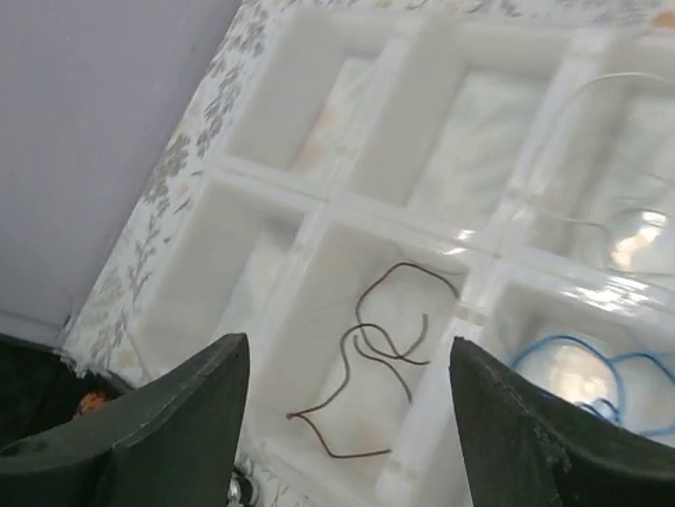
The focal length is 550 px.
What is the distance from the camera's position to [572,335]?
1.083 feet

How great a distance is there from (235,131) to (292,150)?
65 millimetres

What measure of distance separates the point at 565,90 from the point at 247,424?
0.913 feet

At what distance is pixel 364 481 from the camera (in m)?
0.35

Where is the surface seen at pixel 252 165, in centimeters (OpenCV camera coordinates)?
(-6.2, -6.3, 40.3)

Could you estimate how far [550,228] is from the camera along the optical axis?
0.966ft

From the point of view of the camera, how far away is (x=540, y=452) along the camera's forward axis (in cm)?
7.9

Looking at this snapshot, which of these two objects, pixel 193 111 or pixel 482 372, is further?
pixel 193 111

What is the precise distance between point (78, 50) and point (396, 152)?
1.075ft

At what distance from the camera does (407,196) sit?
414 millimetres

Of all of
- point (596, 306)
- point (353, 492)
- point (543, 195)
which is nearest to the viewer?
point (596, 306)

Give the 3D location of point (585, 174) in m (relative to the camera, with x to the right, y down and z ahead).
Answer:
(0.155, -0.049, 0.338)

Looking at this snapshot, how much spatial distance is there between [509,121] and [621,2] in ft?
0.37

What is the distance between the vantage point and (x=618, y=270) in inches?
12.92

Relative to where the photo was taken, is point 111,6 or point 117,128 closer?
point 111,6

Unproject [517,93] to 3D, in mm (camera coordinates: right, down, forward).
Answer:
(133, -117, 403)

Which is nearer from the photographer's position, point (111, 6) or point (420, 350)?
point (420, 350)

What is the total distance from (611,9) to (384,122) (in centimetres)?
18.9

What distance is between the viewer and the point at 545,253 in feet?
0.91

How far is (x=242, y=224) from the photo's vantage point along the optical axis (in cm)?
45.2

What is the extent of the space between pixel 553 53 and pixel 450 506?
0.30 metres

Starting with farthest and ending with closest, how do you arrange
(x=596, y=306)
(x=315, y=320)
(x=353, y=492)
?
1. (x=315, y=320)
2. (x=353, y=492)
3. (x=596, y=306)

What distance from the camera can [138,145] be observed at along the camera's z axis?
58.3cm
